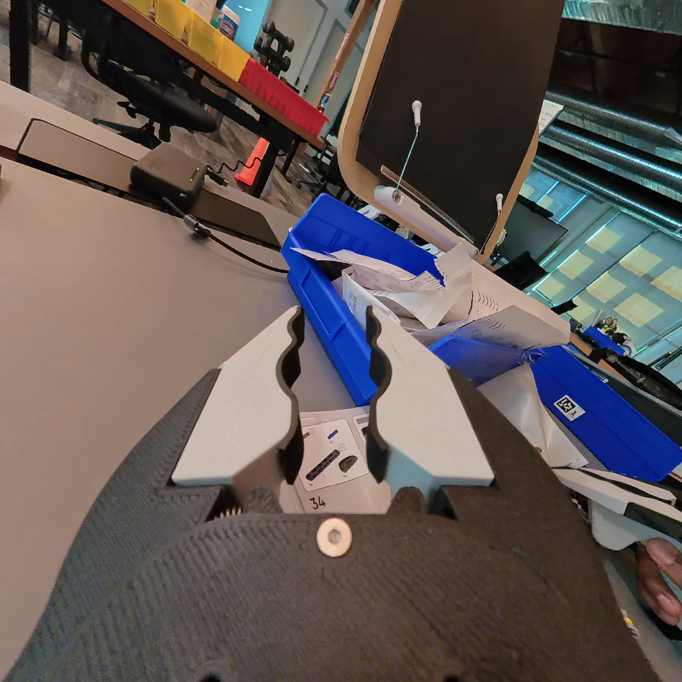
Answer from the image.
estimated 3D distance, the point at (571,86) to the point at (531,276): 375.1 cm.
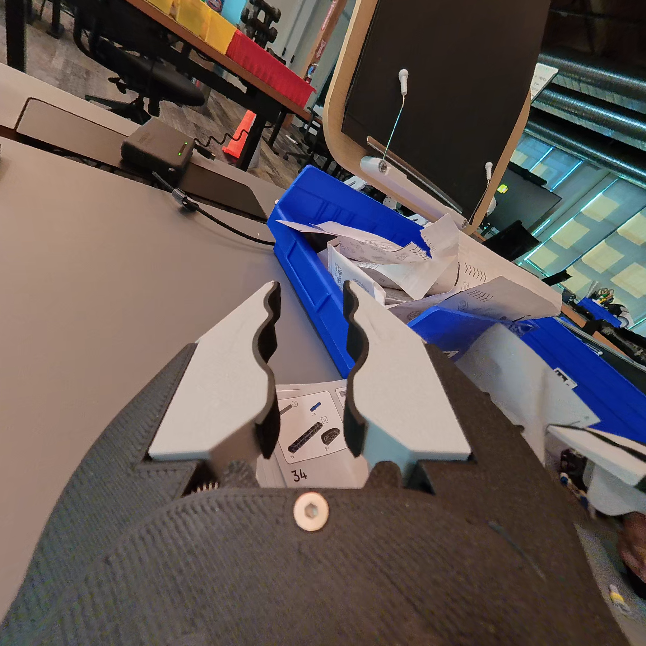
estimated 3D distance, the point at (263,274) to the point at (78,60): 348.7 cm.
